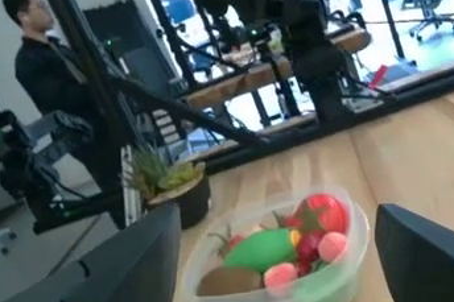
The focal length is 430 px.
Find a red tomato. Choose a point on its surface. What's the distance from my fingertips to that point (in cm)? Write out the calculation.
Where the fingertips would meet: pixel (290, 221), depth ≈ 10.9 cm
Red tomato: pixel (322, 207), depth ≈ 41.1 cm
Forward = object depth − fingertip depth = 41.1 − 10.9 = 30.2 cm
Right of the fingertips ≈ 6.0 cm
Down from the fingertips ≈ 3.8 cm
Distance = √(forward² + right² + down²) = √(30.2² + 6.0² + 3.8²) = 31.0 cm
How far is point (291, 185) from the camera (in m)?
0.61
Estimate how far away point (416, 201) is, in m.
0.46
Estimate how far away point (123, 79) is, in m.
0.73
